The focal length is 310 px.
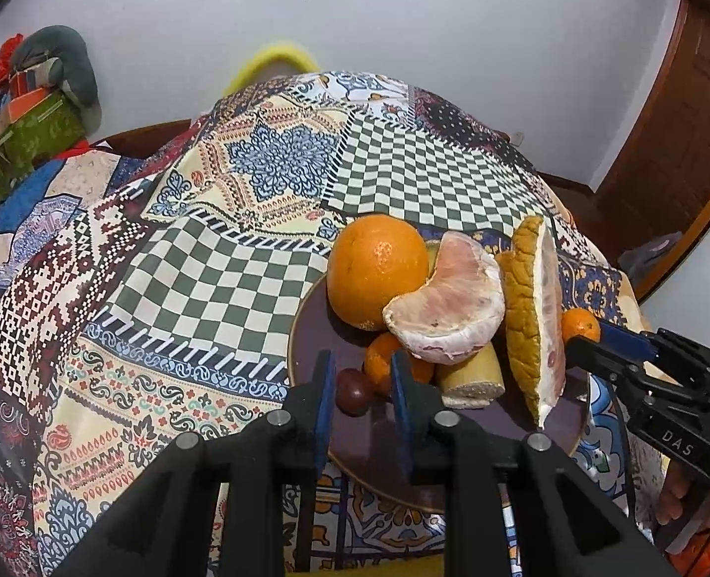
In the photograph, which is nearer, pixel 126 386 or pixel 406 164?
pixel 126 386

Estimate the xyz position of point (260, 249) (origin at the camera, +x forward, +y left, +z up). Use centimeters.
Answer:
(22.2, 7.2, 2.9)

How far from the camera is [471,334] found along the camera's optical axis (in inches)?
4.80

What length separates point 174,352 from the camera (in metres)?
0.151

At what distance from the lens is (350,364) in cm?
16.9

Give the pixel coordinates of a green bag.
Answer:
(33,136)

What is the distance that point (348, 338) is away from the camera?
0.179 m

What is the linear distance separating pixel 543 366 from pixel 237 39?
134.8cm

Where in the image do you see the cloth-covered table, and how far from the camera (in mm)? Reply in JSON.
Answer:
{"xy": [226, 286], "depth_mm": 192}

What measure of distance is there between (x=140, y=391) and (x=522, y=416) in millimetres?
219

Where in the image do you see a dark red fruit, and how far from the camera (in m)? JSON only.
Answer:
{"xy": [352, 398], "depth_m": 0.145}

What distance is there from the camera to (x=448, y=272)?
161 millimetres

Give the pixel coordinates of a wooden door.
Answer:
(687, 111)

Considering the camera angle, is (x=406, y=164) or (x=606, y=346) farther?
(x=406, y=164)

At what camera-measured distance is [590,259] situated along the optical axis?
0.946ft

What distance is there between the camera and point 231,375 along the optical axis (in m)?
0.153

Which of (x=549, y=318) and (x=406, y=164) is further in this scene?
(x=406, y=164)

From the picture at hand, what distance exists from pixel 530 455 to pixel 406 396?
0.042 meters

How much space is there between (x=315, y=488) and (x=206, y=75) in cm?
138.6

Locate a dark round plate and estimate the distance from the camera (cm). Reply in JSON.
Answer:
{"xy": [315, 330], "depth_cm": 17.6}

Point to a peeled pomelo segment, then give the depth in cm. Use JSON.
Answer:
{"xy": [452, 310], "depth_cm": 13.2}

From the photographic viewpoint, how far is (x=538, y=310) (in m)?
0.126

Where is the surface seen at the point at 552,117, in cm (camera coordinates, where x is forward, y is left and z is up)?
(124.6, -109.6, 95.6)
